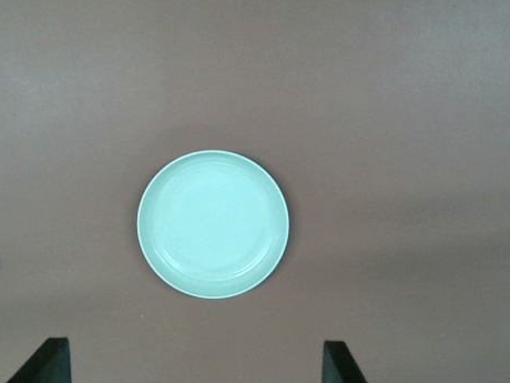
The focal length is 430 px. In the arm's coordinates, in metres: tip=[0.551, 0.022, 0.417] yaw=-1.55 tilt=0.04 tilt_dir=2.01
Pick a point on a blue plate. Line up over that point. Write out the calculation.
Blue plate: pixel (212, 213)
Spot straight below the gripper: (228, 197)
Offset right in the image ≈ -0.022 m
Offset up in the image ≈ -0.022 m
Image right, in the arm's axes = (cos(yaw), sin(yaw)) = (cos(-1.55), sin(-1.55)) = (0.021, -1.000)
Image up, in the arm's axes = (-sin(yaw), cos(yaw)) = (1.000, 0.021)
Move = offset right × image right + offset up × image up = -0.022 × (0.021, -1.000) + (-0.022) × (1.000, 0.021) = (-0.022, 0.022) m
New position = tip + move = (0.551, 0.022) + (-0.022, 0.022) = (0.529, 0.044) m
Distance to move = √((-0.022)² + 0.022²) = 0.031 m
Lined up already (within 0.02 m)? 0.031 ≥ 0.02, so no
